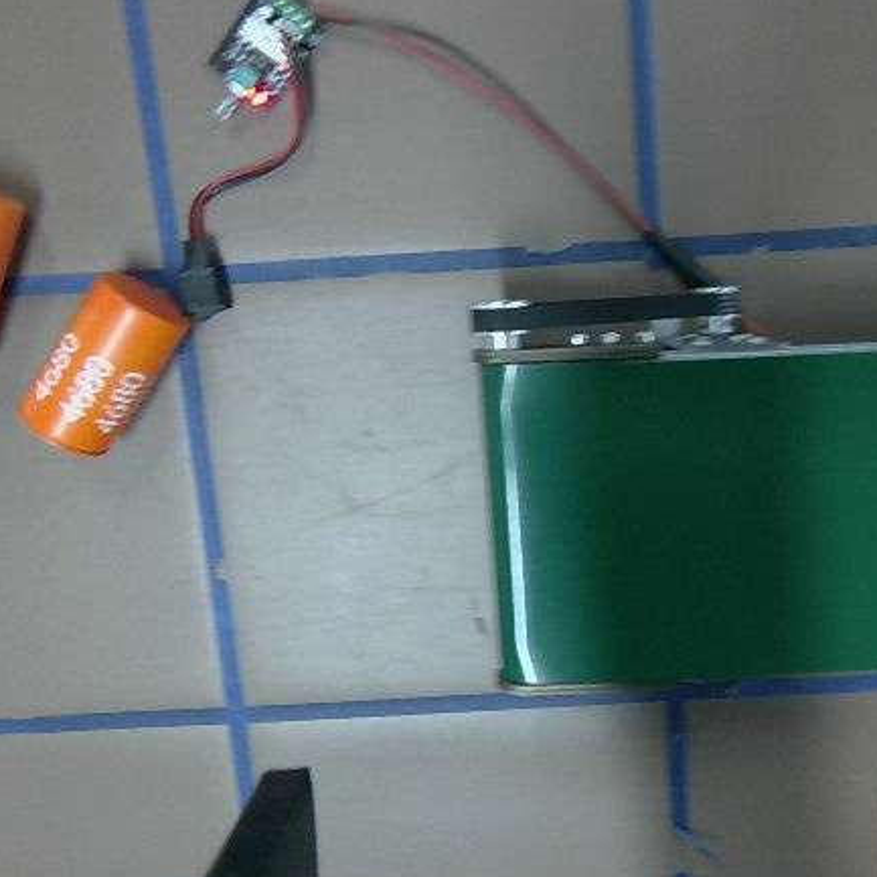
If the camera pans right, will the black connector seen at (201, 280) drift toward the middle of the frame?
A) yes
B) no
B
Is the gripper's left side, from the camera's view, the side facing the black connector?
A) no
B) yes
B
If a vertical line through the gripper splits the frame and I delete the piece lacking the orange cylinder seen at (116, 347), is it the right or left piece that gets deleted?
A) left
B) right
B
